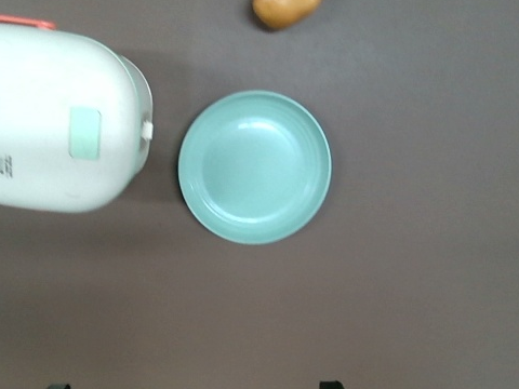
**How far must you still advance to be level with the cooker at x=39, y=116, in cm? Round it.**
22cm.

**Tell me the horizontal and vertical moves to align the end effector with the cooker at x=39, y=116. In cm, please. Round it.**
Left: 15cm; up: 13cm.

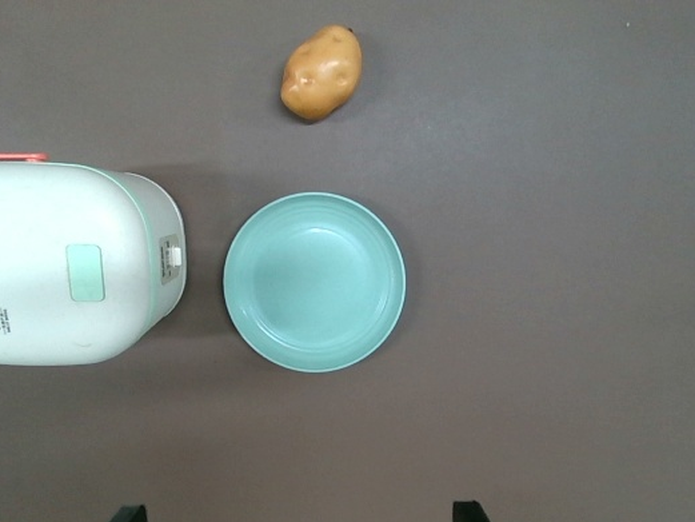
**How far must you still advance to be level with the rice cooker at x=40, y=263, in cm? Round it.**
24cm.

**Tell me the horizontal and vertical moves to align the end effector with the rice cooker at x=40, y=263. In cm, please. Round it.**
Left: 22cm; up: 7cm.

